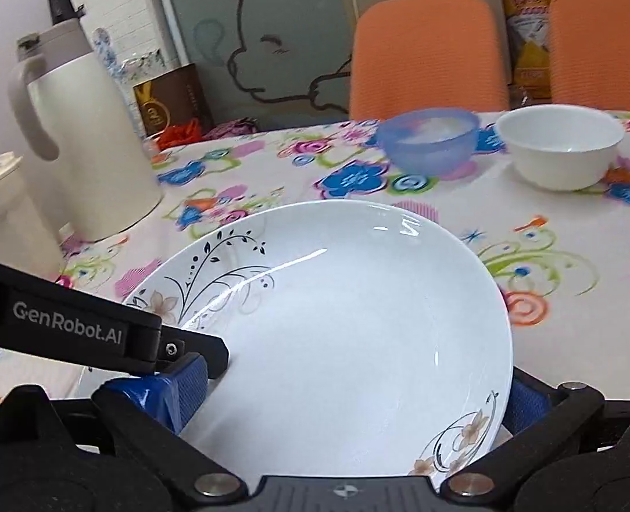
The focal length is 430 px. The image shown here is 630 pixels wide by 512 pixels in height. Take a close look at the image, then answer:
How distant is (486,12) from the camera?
0.765 meters

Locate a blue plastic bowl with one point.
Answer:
(429, 140)

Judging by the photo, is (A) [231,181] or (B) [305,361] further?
(A) [231,181]

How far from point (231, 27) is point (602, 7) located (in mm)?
1347

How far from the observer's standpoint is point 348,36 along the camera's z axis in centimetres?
141.4

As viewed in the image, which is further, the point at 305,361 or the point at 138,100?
the point at 138,100

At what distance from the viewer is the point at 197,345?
0.159 meters

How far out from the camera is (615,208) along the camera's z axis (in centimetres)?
28.0

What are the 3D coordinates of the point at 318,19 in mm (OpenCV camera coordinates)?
(1, -858, 1414)

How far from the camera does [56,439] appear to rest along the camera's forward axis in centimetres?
6.3

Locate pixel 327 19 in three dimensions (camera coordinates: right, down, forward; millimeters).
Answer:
(33, -852, 1403)

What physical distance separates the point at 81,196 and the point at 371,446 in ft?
1.466

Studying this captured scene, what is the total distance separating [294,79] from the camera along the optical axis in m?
1.600

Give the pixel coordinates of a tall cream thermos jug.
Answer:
(81, 135)

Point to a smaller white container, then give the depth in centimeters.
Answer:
(5, 210), 36.1 centimeters

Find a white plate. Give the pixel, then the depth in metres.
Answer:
(348, 326), 0.170 metres

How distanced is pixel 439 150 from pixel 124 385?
1.045 feet

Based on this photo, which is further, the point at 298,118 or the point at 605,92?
the point at 298,118

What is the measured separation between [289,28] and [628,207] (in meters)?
1.489

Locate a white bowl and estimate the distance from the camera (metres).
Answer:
[560, 152], 0.276 metres

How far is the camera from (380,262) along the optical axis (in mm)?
178

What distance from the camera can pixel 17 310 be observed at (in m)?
0.086
